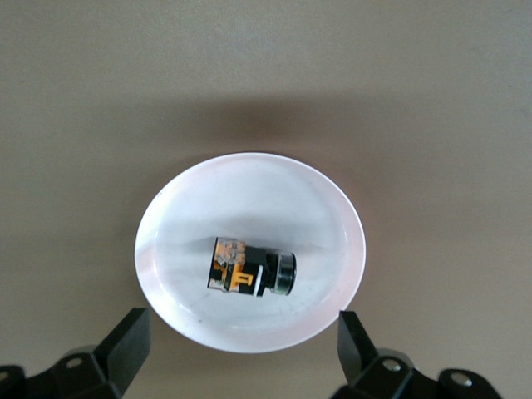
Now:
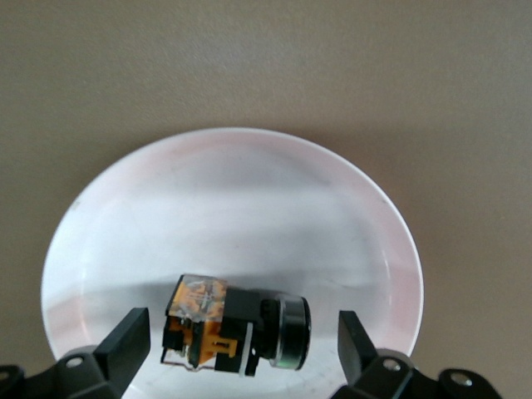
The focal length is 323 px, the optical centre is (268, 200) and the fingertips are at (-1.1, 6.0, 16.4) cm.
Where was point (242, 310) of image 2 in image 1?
[256, 259]
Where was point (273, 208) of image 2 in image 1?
[276, 198]
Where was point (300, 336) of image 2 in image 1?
[289, 275]
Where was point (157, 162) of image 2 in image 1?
[206, 169]
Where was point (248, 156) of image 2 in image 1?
[262, 167]
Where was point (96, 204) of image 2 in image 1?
[167, 194]
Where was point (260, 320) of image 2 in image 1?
[266, 264]
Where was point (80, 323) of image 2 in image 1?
[152, 265]
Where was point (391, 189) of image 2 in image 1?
[349, 191]
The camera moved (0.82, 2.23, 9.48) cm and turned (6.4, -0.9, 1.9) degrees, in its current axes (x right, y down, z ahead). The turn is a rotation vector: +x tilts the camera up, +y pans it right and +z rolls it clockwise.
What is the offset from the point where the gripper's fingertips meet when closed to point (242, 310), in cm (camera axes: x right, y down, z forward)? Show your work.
In image 1: (256, 259)
Lens distortion: small, but there's too little parallax to triangulate reliably
Depth ≈ 14.9 cm
Right of the camera = (x − centre x) × depth ÷ focal length = (242 − 268) × 14.9 ÷ 323 = -1.2 cm
Down from the camera = (y − centre y) × depth ÷ focal length = (310 − 200) × 14.9 ÷ 323 = 5.1 cm
From the fingertips = (right, down, depth) − fingertips = (-1.2, 5.1, 14.9) − (-1.1, 6.0, 16.4) = (-0.1, -0.9, -1.5) cm
Between the fingers? maybe
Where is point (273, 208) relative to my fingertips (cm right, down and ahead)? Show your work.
In image 1: (276, 198)
Lens distortion: small
Corrected for the turn = (276, 198) rotated by (-6.4, 0.9, -1.9) degrees = (282, 234)
Shift in y = 234 − 208 = 26 px
Pixels from centre = 234 − 200 = 34 px
Depth = (focal length × move down − pixels from centre × move ahead) ÷ shift = (323 × 2.23 − 34 × 9.48) ÷ 26 = (720.29 − 322.32) ÷ 26 = 397.97 ÷ 26 = 15.3 cm
Right of the camera = (x − centre x) × depth ÷ focal length = (273 − 268) × 15.3 ÷ 323 = 0.2 cm
Down from the camera = (y − centre y) × depth ÷ focal length = (208 − 200) × 15.3 ÷ 323 = 0.4 cm
From the fingertips = (right, down, depth) − fingertips = (0.2, 0.4, 15.3) − (-1.1, 6.0, 16.4) = (1.3, -5.6, -1.1) cm
Between the fingers? no
